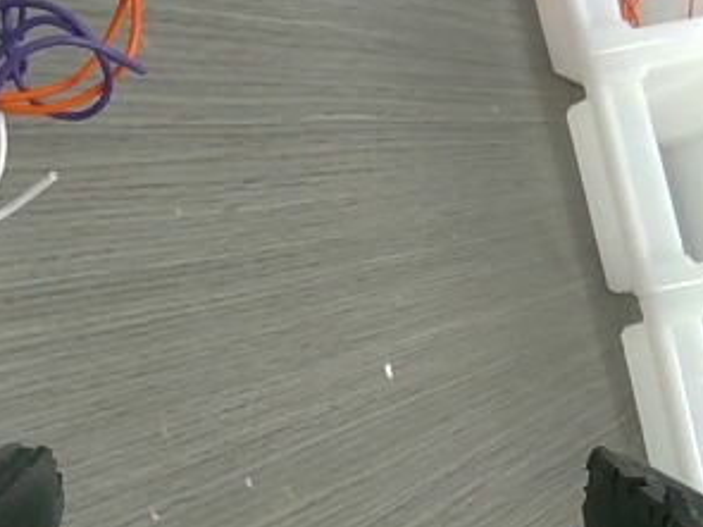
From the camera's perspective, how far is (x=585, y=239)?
476 mm

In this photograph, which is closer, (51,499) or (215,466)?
(51,499)

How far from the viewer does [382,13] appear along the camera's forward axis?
386mm

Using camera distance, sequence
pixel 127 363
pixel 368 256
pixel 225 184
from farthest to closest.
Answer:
pixel 368 256 > pixel 225 184 > pixel 127 363

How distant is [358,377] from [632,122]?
0.232 metres

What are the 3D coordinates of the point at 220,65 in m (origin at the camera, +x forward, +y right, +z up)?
(0.298, -0.041, 0.061)

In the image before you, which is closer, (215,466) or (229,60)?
(215,466)

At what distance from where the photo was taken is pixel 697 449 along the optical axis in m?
0.425

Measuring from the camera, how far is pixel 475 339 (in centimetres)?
36.6

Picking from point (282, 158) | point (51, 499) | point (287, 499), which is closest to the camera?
point (51, 499)

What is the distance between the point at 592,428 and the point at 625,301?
0.304 ft

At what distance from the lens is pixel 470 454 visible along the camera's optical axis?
1.114ft

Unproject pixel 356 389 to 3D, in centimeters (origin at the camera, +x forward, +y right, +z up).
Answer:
(30.0, 0.1, -4.1)

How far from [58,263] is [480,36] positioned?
0.279 m

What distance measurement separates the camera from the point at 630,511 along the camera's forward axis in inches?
4.87

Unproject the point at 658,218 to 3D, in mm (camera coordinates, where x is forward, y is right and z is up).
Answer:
(450, 146, 21)

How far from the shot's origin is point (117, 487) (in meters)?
0.220

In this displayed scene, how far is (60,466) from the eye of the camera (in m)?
0.210

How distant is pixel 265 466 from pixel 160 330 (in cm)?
4.9

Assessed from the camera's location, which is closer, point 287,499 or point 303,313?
point 287,499

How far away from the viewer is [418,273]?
0.348 meters

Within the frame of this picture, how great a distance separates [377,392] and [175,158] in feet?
0.332

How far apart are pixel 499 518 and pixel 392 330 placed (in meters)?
0.084
